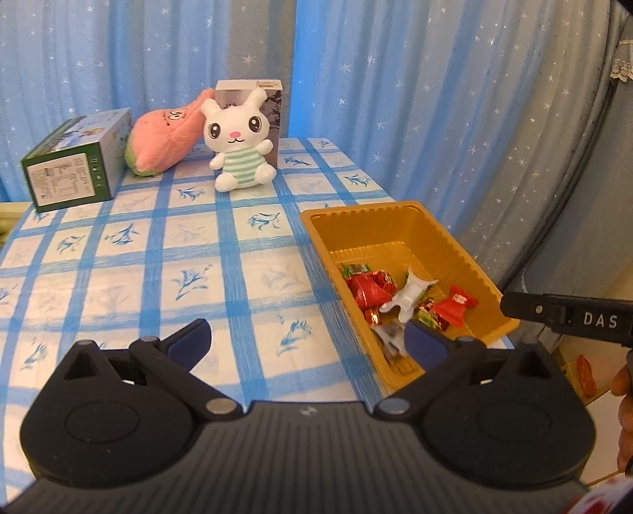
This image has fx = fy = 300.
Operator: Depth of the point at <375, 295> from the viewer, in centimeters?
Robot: Around 34.8cm.
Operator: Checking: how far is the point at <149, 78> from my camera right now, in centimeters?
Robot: Its depth is about 63.0cm.
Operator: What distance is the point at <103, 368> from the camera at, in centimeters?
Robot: Around 6.5cm.
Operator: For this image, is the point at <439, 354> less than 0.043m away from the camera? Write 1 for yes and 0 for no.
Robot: 0
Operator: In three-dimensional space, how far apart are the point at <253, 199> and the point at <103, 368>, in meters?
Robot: 0.476m
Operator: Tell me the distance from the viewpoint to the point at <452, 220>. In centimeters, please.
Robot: 105.3cm from the camera.
